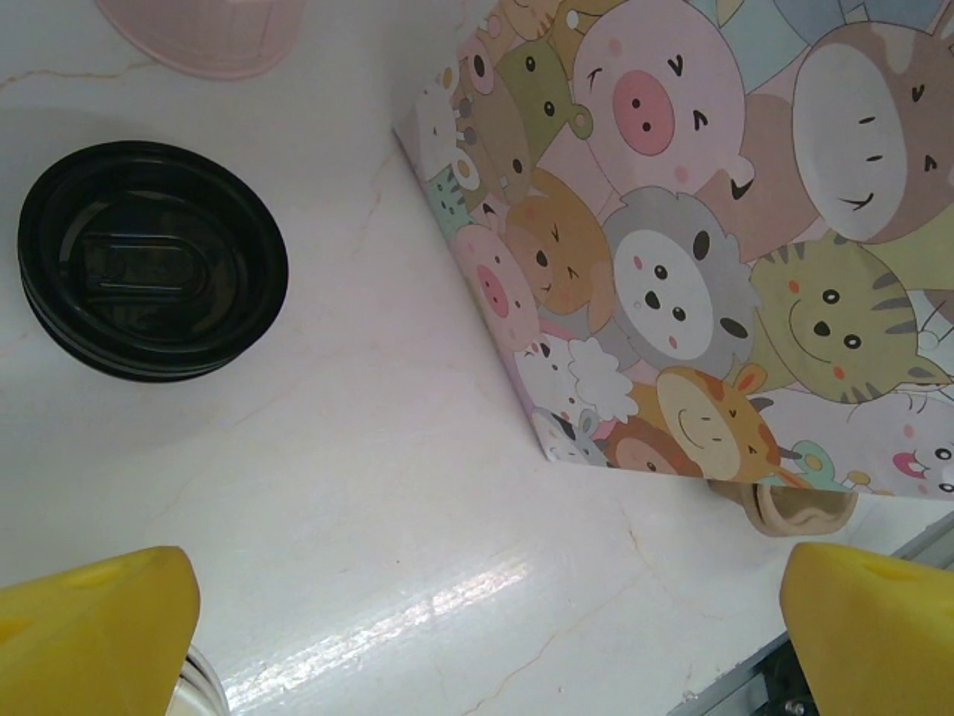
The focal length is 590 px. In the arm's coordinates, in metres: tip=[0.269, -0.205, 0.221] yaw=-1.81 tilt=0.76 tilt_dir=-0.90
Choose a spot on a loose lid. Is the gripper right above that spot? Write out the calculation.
Loose lid: pixel (152, 261)
Spot straight below the gripper: (265, 485)
Gap right in the picture: about -0.051 m
Gap up in the picture: about 0.091 m
Picture right, in the arm's axes = (cos(yaw), sin(yaw)) = (cos(-1.81), sin(-1.81)) = (-0.237, -0.972)
Picture up, in the arm's axes = (-sin(yaw), cos(yaw)) = (0.972, -0.237)
Move = gap right * picture right + gap up * picture up = -0.051 * (-0.237, -0.972) + 0.091 * (0.972, -0.237) = (0.101, 0.028) m
Target = tip + move = (0.269, -0.205) + (0.101, 0.028) = (0.370, -0.177) m
Distance to move = sqrt(0.101^2 + 0.028^2) = 0.105 m
Lined up (within 0.02 m)? 0.105 >= 0.02, so no
